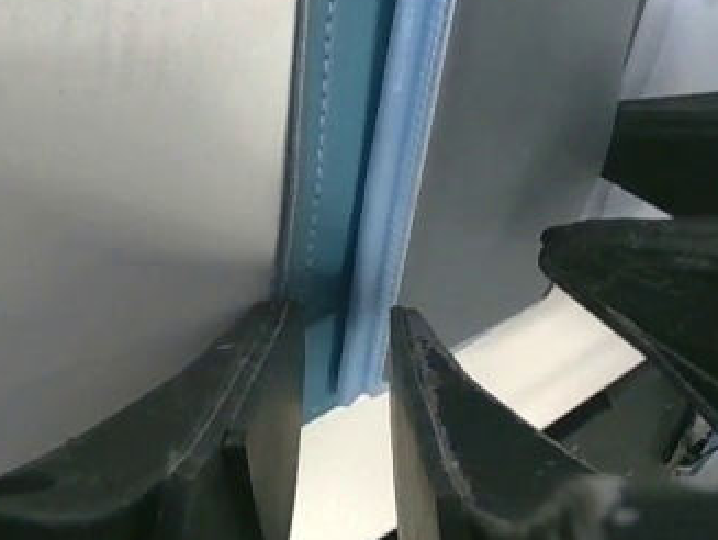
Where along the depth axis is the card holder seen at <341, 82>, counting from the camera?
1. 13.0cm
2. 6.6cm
1
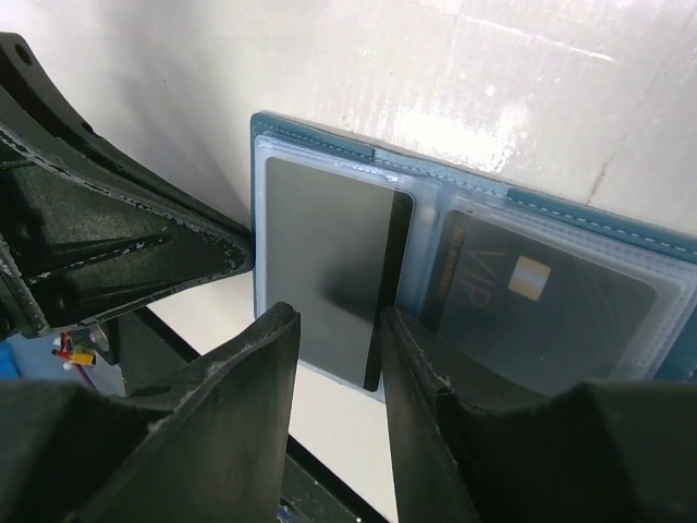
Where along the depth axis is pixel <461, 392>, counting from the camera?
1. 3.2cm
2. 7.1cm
2
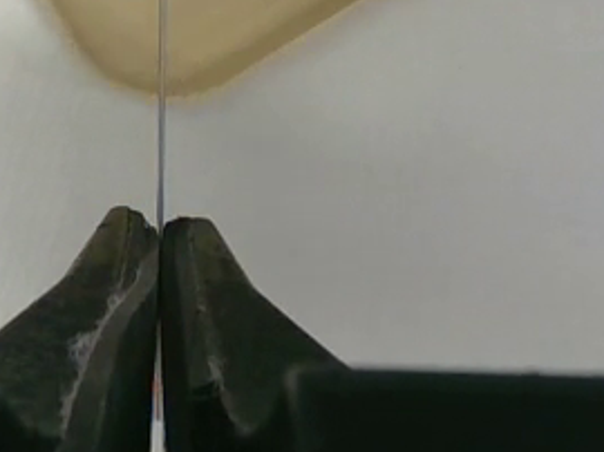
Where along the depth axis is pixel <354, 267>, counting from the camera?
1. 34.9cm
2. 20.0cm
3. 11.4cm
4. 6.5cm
1
